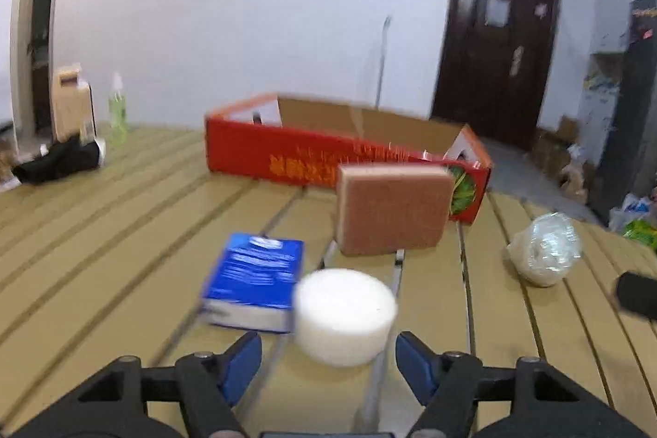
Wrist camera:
To make the crumpled ball's bounding box enclose the blue packet @ [256, 279] as well, do you extend it on the right or left side?
Left
If the image were flipped vertically, which would be further left, the crumpled ball or the brown block @ [392, 207]?
The brown block
If the white disc and the brown block @ [392, 207] swapped places, would the white disc end up closer to the camera than it is now?
No
